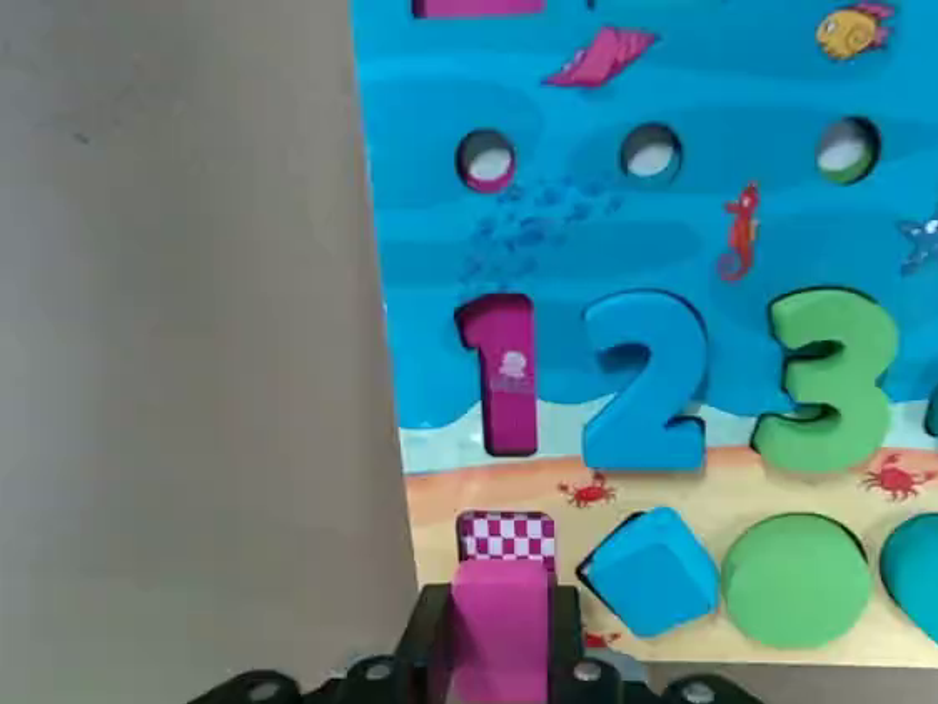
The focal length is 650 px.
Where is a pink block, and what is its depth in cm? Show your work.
Pixel: (498, 596)
Endpoints: (500, 561), (500, 703)
Apparent size = 703 - 561 = 142 px
Real size ≈ 3.2 cm
Depth = focal length · real size / apparent size = 650 · 3.2 / 142 = 14.6 cm
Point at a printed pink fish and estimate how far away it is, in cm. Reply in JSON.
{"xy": [613, 49], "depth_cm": 10.9}
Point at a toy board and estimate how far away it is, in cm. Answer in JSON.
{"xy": [725, 257], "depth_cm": 12.3}
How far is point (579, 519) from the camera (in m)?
0.147
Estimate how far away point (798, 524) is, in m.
0.142
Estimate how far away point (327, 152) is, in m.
0.134
